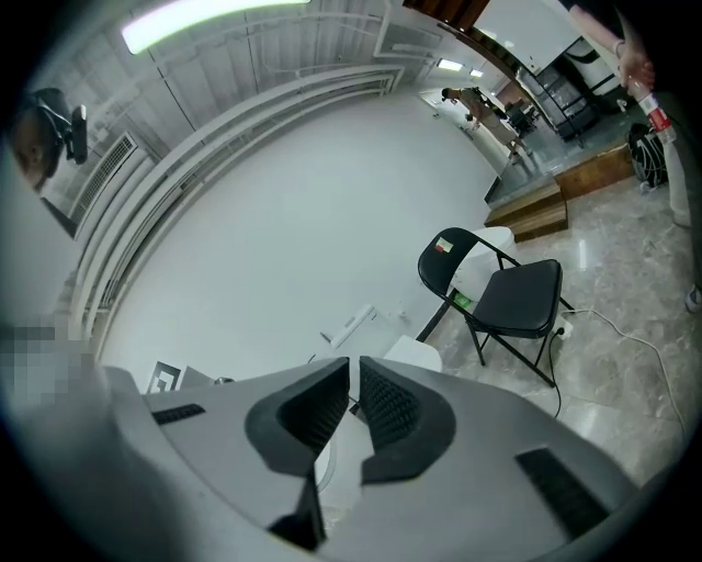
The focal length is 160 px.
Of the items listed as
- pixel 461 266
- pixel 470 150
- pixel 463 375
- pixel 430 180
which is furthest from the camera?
pixel 470 150

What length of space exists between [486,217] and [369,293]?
1968 millimetres

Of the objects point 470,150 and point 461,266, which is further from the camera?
point 470,150

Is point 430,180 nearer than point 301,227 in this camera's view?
No

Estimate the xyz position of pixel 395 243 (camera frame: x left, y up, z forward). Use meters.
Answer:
(-0.419, 0.318, 1.507)

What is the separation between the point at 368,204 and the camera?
1.50 meters

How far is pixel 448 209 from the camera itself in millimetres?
1680

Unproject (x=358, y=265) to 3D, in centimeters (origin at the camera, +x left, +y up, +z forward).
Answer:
(-6.4, 10.4, 142.2)

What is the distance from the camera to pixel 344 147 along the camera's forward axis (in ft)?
5.03

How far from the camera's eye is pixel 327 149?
1.50 m

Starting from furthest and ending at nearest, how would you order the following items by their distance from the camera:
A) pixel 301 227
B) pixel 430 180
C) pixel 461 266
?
1. pixel 430 180
2. pixel 301 227
3. pixel 461 266

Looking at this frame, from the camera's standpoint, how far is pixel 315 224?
1.39 meters

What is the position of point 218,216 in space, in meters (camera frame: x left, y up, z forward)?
(1.220, 0.558, 1.248)

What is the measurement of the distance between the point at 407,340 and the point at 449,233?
67.3cm

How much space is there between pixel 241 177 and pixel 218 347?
1598 millimetres

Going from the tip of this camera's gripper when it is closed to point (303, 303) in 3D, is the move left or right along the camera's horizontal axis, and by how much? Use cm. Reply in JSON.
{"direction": "left", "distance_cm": 37.9}

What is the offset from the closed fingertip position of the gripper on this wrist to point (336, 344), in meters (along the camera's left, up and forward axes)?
(0.082, -0.359, 0.867)

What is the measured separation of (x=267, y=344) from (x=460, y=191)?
2.71m

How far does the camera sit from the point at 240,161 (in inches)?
51.59

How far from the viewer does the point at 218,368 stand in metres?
1.12

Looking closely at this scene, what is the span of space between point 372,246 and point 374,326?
2.416ft

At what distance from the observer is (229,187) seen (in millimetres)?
1285

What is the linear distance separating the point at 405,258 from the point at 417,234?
11.80 inches

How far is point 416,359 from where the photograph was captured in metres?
0.76

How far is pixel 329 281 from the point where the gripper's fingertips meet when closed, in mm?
1270

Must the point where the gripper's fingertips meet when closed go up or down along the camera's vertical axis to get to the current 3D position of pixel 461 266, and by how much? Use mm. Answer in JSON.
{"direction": "up", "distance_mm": 134}

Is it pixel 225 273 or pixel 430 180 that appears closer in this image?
pixel 225 273
